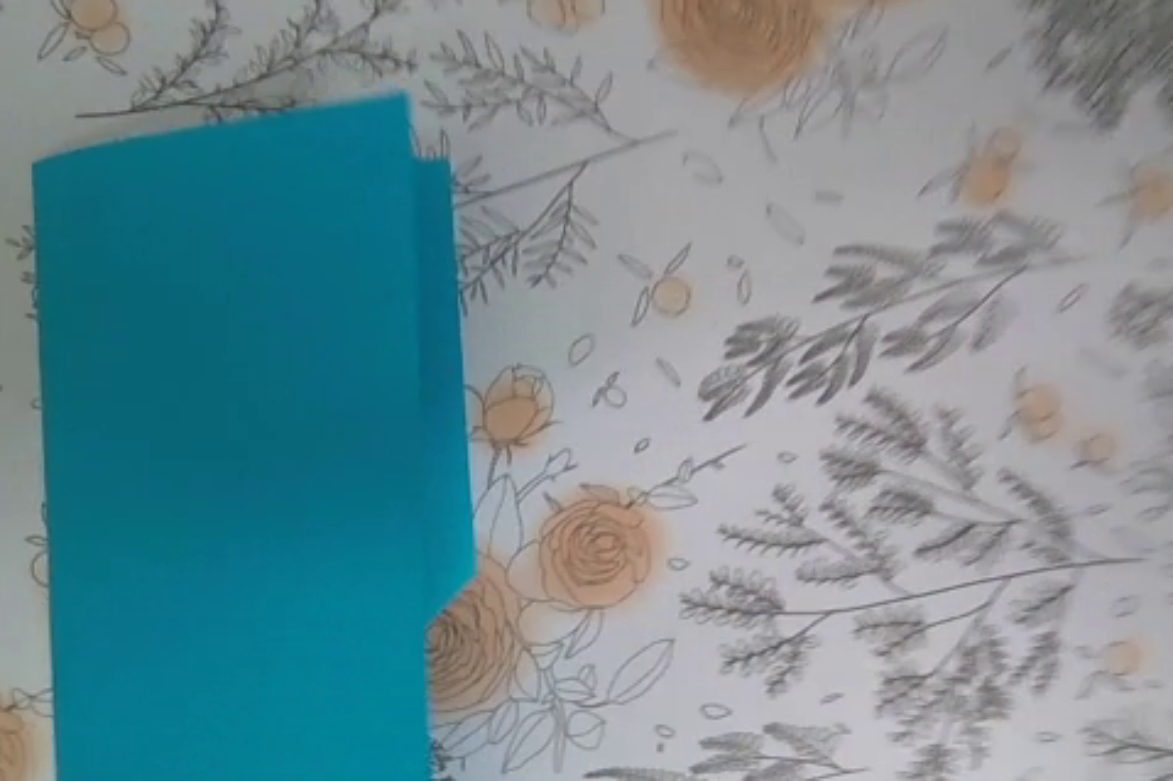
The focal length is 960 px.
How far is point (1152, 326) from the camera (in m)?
0.253
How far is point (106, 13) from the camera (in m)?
0.220
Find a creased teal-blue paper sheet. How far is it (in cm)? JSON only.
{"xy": [253, 358], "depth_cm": 20.2}
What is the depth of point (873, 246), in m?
0.244
